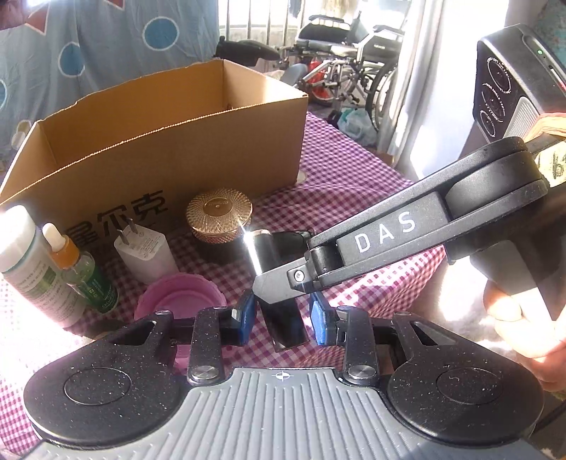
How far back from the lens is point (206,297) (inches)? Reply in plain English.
The range from the camera to point (206,297) is 7.4 inches.
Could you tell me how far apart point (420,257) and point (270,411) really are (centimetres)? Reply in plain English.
The direct distance between point (420,257) and point (270,411) works out to 23.5 centimetres.
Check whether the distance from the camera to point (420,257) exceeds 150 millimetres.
yes
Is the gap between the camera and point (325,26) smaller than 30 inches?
no
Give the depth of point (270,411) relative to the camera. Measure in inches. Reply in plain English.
Measured from the camera, point (270,411) is 1.9 inches away.
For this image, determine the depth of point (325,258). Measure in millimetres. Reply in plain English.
From the lens, point (325,258) is about 96 millimetres away.
